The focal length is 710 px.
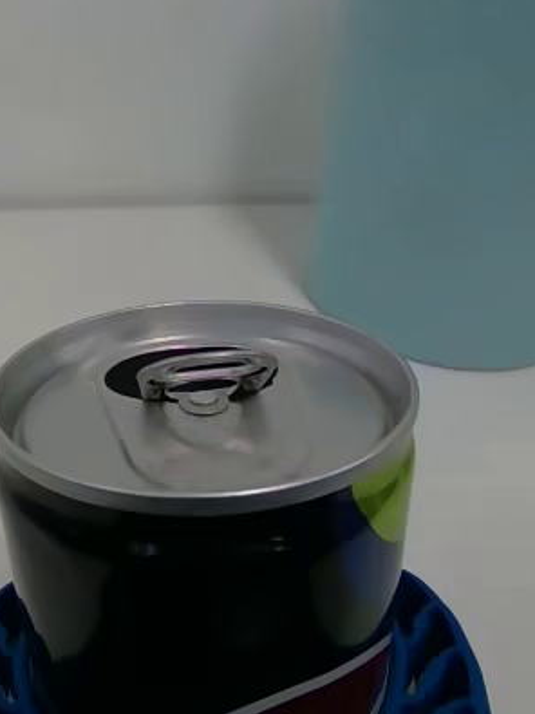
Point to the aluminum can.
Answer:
[210, 557]

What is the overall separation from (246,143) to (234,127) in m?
0.014

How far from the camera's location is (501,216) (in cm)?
30.4

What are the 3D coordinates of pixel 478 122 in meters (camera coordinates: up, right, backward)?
(0.093, 0.083, -0.284)

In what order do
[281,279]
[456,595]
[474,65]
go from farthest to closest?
[281,279], [474,65], [456,595]

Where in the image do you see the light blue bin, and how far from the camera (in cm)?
(490, 65), 27.1 cm

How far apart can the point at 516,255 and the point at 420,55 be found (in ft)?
0.311

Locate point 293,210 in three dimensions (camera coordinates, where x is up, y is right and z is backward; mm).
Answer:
(101, 18, -489)

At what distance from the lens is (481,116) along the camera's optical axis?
0.282 m

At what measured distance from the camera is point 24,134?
1.399 feet

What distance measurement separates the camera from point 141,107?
0.434m

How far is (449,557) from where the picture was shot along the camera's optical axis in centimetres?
24.7

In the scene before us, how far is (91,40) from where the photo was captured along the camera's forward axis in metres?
0.405

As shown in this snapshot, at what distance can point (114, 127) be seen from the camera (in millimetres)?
437

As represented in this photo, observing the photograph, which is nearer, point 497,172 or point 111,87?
point 497,172

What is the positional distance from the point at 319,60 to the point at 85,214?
0.177 m

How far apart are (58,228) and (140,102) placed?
0.093 m

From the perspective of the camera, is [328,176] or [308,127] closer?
[328,176]

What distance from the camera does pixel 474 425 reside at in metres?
0.314
